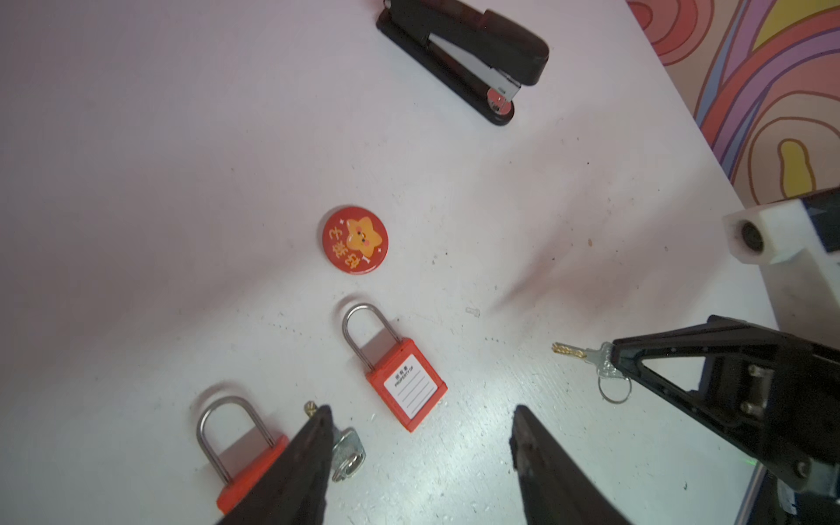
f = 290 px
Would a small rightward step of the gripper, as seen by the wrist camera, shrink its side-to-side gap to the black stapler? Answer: yes
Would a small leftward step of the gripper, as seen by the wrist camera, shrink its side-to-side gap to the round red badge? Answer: yes
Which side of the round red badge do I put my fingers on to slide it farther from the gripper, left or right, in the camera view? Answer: right
